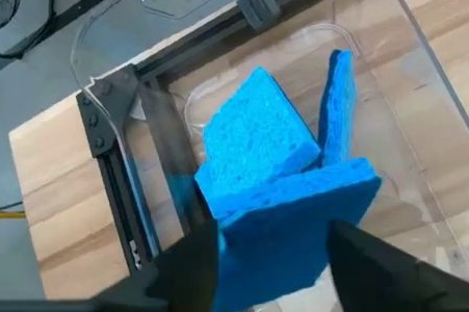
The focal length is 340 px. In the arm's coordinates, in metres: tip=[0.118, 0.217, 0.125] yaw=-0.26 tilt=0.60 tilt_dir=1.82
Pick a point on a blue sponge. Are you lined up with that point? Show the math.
Blue sponge: pixel (338, 102)
Spot straight below the gripper: (278, 236)
Error right in the image ≈ 0.019 m
Error up in the image ≈ 0.069 m
Image right, in the arm's axes = (cos(yaw), sin(yaw)) = (cos(-0.26), sin(-0.26)) = (0.966, -0.257)
Image up, in the arm's axes = (-sin(yaw), cos(yaw)) = (0.257, 0.966)
Move = error right × image right + error up × image up = 0.019 × (0.966, -0.257) + 0.069 × (0.257, 0.966) = (0.036, 0.062) m
Goal = tip + move = (0.118, 0.217) + (0.036, 0.062) = (0.154, 0.279) m
Distance to move = √(0.036² + 0.062²) = 0.072 m
Lined up (within 0.02 m)? 0.072 ≥ 0.02, so no
